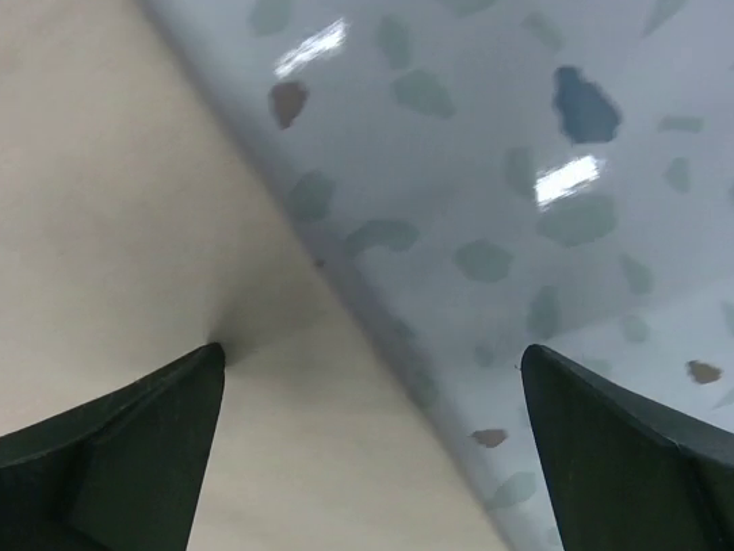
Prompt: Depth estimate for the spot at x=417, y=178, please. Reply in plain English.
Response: It's about 5.3 in away.

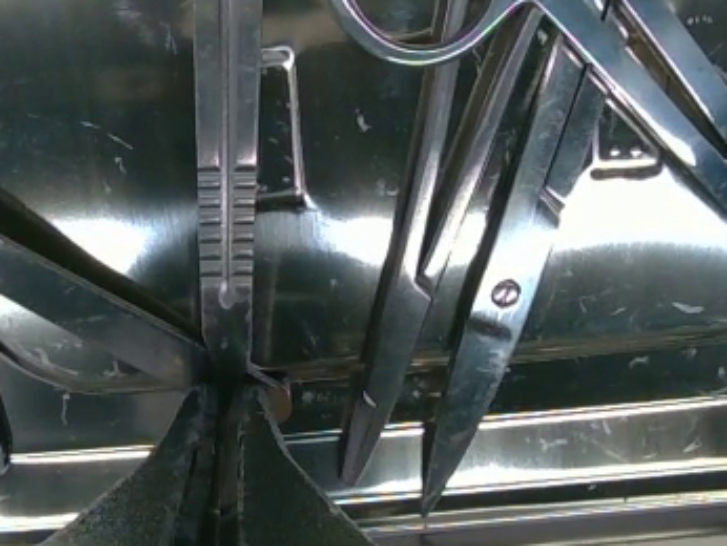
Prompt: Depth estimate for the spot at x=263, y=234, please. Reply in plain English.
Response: It's about 5.5 in away.

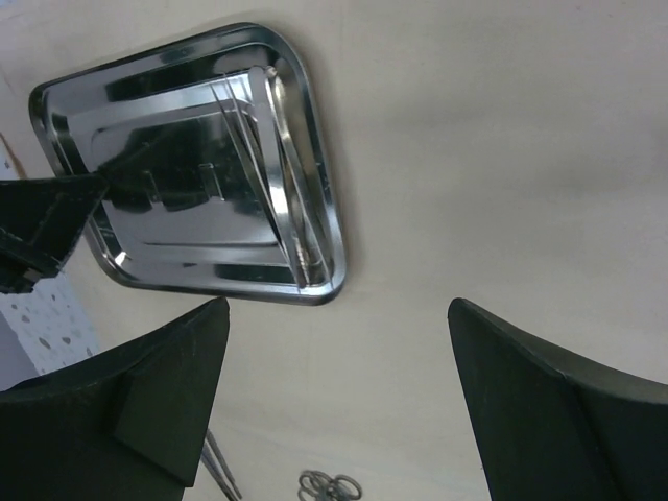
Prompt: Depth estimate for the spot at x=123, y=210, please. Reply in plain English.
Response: It's about 12.6 in away.

